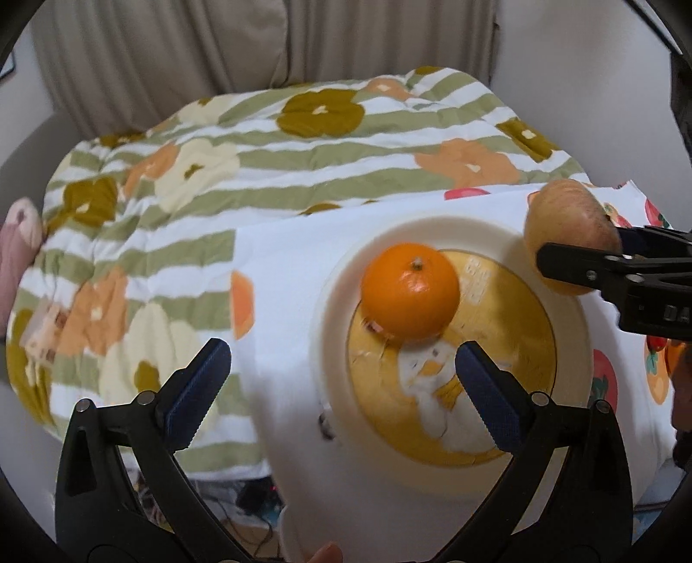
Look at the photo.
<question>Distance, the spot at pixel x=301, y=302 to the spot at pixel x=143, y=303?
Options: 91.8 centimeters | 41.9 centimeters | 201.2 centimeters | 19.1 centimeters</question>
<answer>41.9 centimeters</answer>
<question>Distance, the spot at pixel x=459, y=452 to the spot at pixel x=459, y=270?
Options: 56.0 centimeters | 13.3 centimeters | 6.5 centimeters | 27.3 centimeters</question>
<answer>13.3 centimeters</answer>
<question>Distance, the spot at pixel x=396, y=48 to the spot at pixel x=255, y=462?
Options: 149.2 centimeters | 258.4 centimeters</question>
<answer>149.2 centimeters</answer>
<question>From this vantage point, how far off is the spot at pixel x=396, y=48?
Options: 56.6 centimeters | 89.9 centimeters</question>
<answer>89.9 centimeters</answer>
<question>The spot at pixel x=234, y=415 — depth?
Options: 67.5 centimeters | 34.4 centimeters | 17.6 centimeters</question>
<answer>34.4 centimeters</answer>
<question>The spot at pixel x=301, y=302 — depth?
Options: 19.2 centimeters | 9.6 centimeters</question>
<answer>19.2 centimeters</answer>
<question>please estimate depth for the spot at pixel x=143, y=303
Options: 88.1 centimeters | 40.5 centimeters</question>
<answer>40.5 centimeters</answer>
